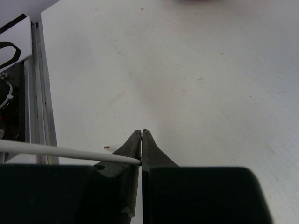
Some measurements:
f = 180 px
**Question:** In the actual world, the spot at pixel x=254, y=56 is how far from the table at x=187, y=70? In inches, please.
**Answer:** ~3 inches

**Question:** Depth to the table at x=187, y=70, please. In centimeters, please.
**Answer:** Approximately 23 centimeters.

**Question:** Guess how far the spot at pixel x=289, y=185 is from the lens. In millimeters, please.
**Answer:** Around 143 millimeters.

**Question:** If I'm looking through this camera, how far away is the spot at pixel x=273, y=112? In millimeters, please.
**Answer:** 173 millimeters.

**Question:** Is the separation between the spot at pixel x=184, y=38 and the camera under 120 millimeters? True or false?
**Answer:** False.

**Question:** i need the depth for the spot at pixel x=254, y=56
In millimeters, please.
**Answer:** It's about 208 millimeters away.

